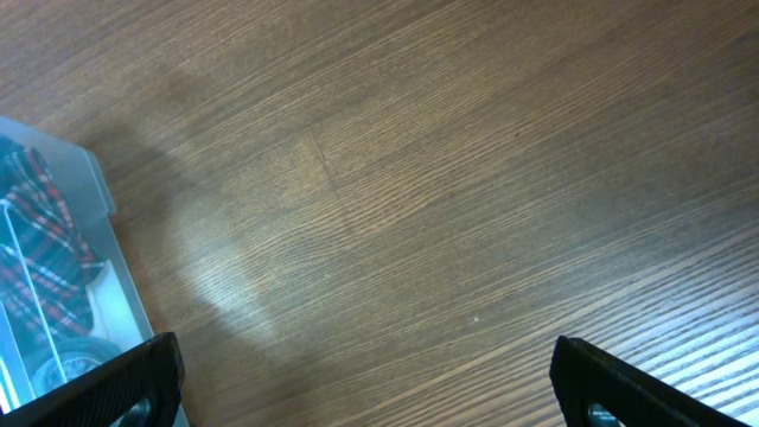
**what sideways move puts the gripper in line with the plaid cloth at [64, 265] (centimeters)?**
left by 22.9 centimeters

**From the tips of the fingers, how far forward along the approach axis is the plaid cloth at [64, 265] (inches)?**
around 6.4 inches

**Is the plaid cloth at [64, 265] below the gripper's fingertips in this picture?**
no

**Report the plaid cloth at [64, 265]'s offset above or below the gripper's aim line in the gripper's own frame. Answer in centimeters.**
down by 8.0 centimeters

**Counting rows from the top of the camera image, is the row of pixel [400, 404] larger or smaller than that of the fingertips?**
larger

